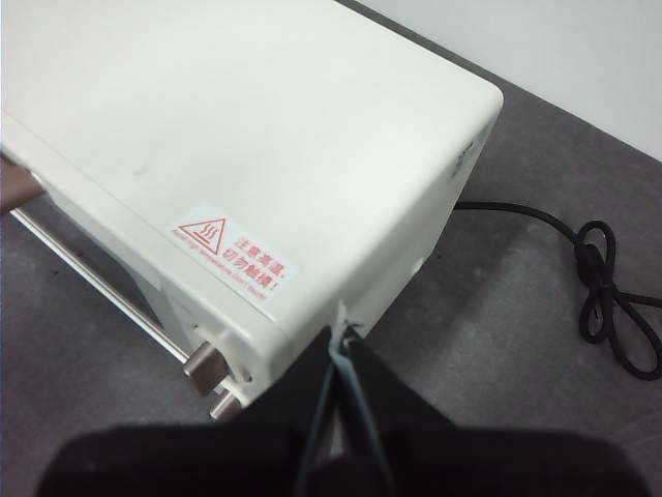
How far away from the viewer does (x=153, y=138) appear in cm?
21.8

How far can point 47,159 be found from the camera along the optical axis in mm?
207

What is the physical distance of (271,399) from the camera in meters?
0.09

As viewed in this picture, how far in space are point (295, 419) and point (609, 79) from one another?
0.58 m

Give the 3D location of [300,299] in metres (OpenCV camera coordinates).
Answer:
(-0.015, 0.021, 0.184)

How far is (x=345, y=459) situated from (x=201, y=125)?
18.0 cm

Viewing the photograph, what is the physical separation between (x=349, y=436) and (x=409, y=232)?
15.3cm

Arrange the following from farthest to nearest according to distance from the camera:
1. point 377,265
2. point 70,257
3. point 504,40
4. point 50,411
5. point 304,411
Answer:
1. point 504,40
2. point 70,257
3. point 50,411
4. point 377,265
5. point 304,411

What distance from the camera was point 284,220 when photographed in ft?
0.66

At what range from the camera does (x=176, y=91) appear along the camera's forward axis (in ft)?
0.77

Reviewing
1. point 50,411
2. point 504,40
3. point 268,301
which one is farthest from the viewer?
point 504,40

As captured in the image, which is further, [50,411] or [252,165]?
[50,411]

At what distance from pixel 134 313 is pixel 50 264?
112mm

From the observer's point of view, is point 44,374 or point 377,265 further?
point 44,374

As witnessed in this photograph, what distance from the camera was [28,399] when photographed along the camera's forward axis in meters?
0.34

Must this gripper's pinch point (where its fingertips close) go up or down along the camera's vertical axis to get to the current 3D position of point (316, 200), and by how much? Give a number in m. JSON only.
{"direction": "up", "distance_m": 0.047}

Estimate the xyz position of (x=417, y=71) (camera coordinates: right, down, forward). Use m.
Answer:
(0.043, -0.098, 0.261)

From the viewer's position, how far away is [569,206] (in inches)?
19.54

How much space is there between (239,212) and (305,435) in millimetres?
139

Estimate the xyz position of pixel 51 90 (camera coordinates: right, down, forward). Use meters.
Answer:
(-0.140, -0.076, 0.228)

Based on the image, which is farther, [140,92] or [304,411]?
[140,92]

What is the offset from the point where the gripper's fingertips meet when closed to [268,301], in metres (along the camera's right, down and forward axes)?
(-0.027, -0.005, 0.048)

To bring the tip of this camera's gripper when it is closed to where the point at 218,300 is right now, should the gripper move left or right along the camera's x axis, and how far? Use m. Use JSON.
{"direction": "left", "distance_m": 0.046}

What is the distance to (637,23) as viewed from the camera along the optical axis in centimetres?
47.0

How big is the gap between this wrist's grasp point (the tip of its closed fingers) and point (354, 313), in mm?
129

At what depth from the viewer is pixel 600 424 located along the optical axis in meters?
0.38

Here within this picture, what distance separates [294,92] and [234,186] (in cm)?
6.7
